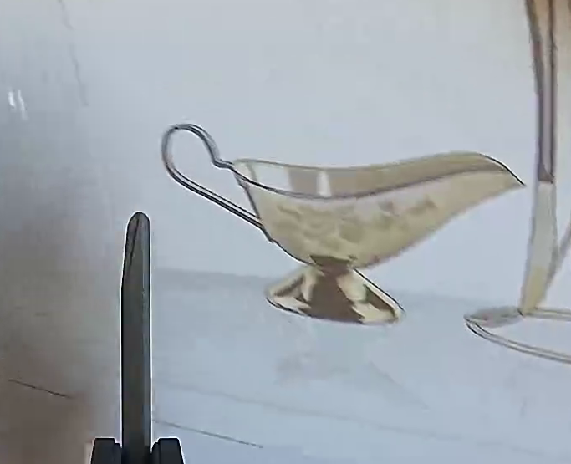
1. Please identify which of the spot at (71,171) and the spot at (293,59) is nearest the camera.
spot at (293,59)
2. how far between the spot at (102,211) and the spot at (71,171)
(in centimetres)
2.4
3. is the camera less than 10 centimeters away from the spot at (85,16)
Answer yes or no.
no
